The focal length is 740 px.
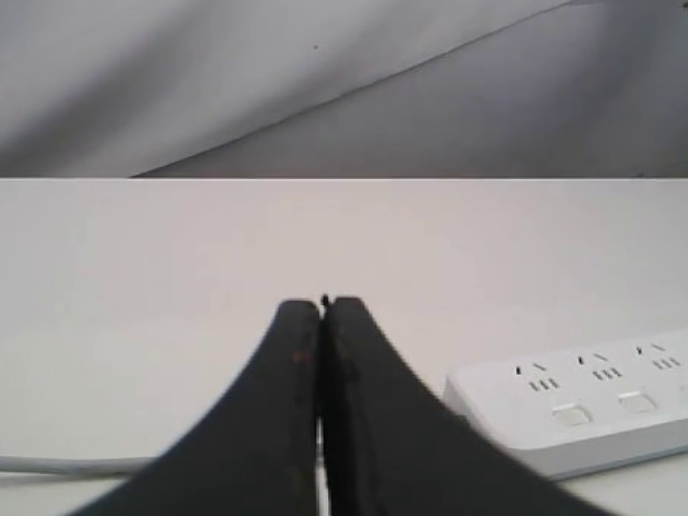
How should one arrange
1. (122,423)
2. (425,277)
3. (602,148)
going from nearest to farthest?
(122,423) → (425,277) → (602,148)

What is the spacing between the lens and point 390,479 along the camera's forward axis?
0.07 m

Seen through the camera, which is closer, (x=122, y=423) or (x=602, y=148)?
(x=122, y=423)

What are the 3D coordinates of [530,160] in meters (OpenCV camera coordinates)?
(0.261, -0.137, 1.040)

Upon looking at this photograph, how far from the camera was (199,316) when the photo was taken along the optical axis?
0.50 meters

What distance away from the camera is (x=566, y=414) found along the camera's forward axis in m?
0.41

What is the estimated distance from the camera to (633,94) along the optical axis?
1021 millimetres

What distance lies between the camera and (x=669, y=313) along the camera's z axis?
56.9 centimetres

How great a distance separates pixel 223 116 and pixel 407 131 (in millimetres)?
244

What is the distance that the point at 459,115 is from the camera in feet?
3.19

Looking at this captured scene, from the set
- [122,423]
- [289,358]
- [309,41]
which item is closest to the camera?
[289,358]

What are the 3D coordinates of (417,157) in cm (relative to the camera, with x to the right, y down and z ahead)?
(9.9, -13.5, 99.0)

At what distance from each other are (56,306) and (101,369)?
0.256ft

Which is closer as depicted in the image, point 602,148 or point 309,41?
point 309,41

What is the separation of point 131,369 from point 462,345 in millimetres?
214

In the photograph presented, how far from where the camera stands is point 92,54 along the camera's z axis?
800 millimetres

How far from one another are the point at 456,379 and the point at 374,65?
1.872 feet

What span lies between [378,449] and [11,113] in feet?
2.77

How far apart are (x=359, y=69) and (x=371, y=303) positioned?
0.45 m

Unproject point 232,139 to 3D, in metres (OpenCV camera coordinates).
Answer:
(-0.138, -0.147, 0.901)

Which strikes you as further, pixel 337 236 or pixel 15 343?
pixel 337 236

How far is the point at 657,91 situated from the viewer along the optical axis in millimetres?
1025

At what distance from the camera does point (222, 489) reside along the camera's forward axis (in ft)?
0.22
